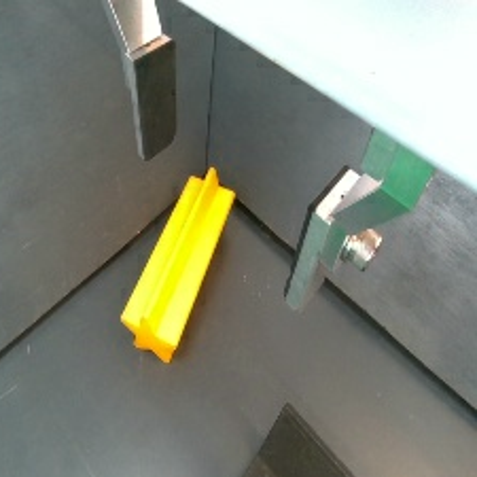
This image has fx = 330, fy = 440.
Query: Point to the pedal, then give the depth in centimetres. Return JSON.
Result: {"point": null, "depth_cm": null}
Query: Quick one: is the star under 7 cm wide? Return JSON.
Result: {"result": true}
